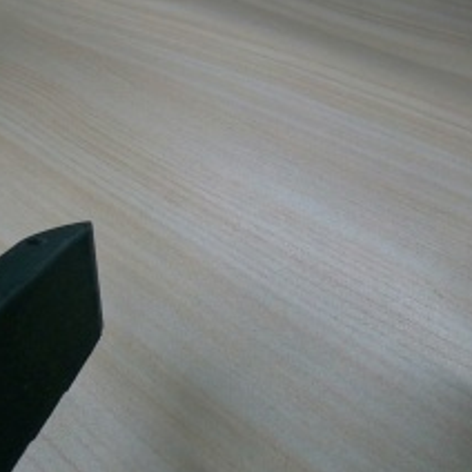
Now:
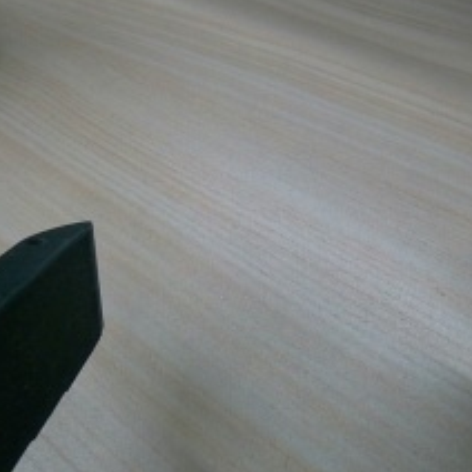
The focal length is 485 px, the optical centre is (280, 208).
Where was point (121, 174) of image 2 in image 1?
[122, 178]
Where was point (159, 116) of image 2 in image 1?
[159, 121]
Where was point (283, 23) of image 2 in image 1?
[283, 28]
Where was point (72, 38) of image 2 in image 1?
[73, 44]
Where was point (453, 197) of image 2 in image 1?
[451, 199]
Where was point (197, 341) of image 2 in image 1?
[197, 343]
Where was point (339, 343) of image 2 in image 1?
[338, 345]
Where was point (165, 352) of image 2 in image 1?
[166, 354]
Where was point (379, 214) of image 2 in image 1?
[378, 217]
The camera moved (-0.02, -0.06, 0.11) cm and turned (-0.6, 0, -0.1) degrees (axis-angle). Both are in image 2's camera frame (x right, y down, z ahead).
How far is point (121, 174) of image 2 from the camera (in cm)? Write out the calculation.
Same point in image 1: (122, 178)
Lens distortion: small
Corrected for the turn = (122, 178) rotated by (0.6, 0, 0.1) degrees = (122, 173)
Shift in x = 122 − 121 = 1 px, too small to triangulate
Depth ≈ 15.4 cm
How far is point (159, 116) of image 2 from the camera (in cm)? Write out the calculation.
Same point in image 1: (159, 121)
Lens distortion: small
Corrected for the turn = (159, 121) rotated by (0.6, 0, 0.1) degrees = (159, 116)
Shift in x = 159 − 159 = 0 px, too small to triangulate
Depth ≈ 17.1 cm
